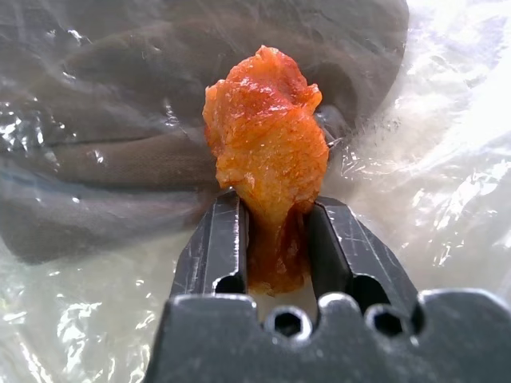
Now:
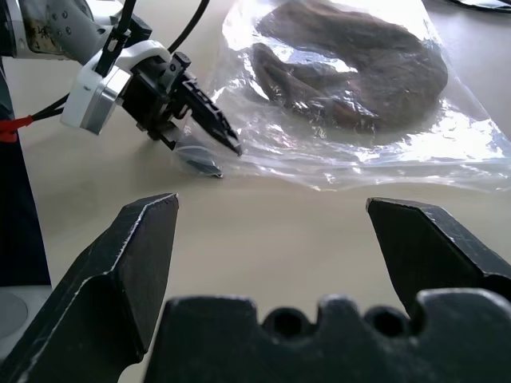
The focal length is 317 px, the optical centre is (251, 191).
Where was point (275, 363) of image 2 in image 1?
on the gripper
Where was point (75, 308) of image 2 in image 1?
on the gripper
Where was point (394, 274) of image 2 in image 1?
on the gripper
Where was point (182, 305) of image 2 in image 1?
on the gripper
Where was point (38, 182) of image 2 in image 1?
out of view
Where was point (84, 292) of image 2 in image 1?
on the gripper
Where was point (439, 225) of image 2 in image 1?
on the gripper
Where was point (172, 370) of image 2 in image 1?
on the gripper
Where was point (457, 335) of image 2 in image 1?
on the gripper
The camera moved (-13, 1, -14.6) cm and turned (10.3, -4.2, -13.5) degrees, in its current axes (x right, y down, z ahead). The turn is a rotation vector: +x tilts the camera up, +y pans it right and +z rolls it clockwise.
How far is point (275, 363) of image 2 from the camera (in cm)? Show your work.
Match in image 1: it moves with the camera, so can't triangulate
Depth by eye ≈ 4.2 cm
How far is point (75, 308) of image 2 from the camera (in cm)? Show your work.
Match in image 1: it moves with the camera, so can't triangulate
Depth by eye ≈ 5.5 cm
